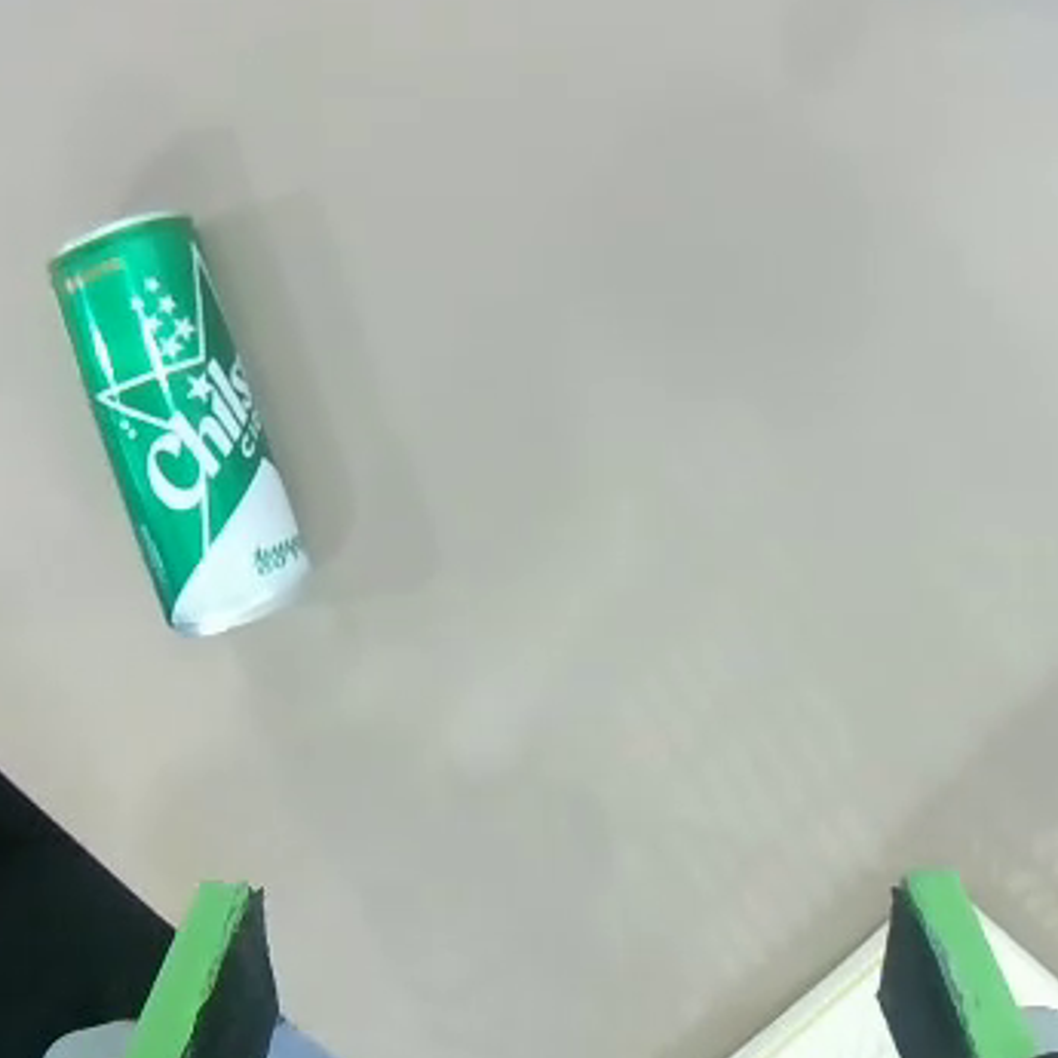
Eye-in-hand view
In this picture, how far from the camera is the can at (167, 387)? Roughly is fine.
About 0.33 m from the camera.
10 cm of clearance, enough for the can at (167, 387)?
Yes
